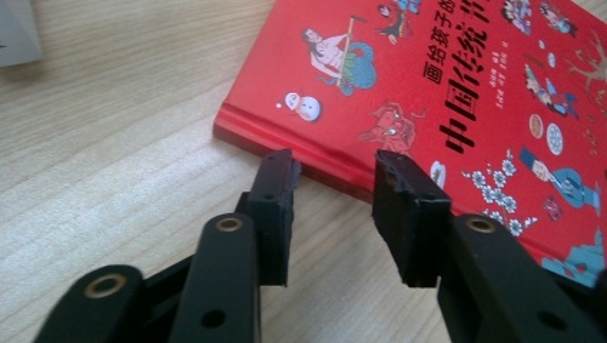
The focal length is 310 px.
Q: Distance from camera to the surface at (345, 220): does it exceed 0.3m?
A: No.
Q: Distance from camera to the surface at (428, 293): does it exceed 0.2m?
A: No.
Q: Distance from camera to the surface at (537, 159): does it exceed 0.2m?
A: No.
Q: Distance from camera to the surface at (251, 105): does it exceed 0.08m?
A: Yes.
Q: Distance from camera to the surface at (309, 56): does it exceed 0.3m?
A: No.
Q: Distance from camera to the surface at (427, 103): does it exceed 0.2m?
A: No.
